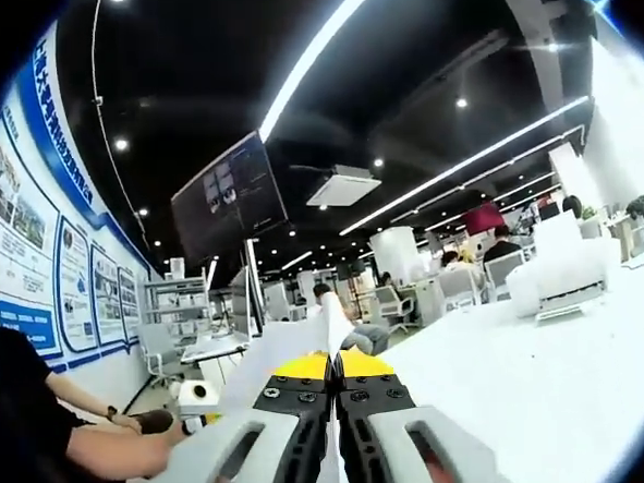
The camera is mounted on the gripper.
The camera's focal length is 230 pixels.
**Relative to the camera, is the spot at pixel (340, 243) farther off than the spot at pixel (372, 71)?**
Yes

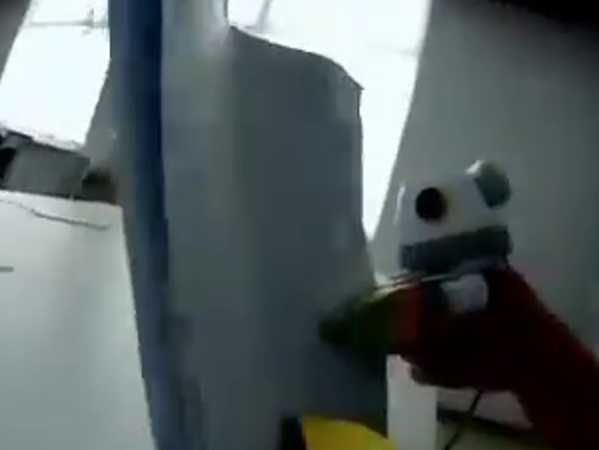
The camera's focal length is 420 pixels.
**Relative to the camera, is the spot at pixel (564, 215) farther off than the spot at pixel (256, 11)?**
No

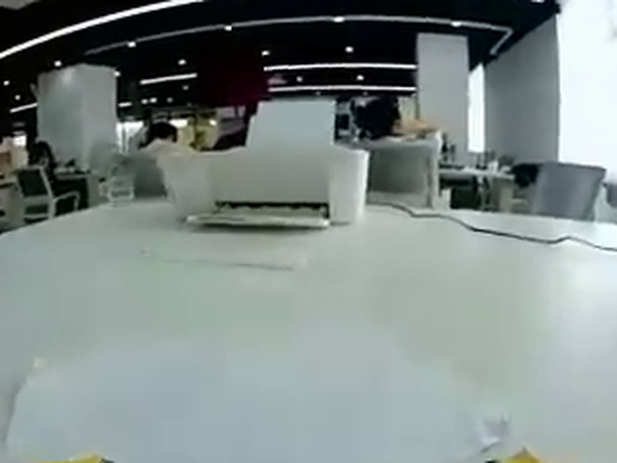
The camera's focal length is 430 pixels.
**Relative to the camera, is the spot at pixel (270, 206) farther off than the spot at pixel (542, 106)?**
No

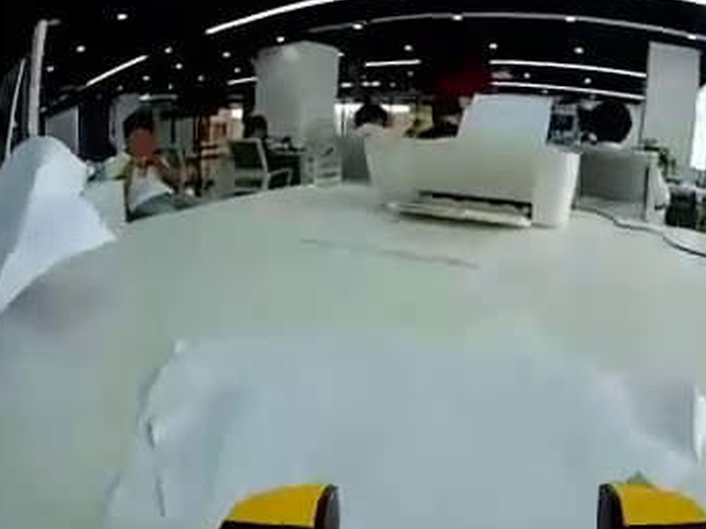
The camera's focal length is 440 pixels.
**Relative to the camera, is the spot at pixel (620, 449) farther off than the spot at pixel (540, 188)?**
No

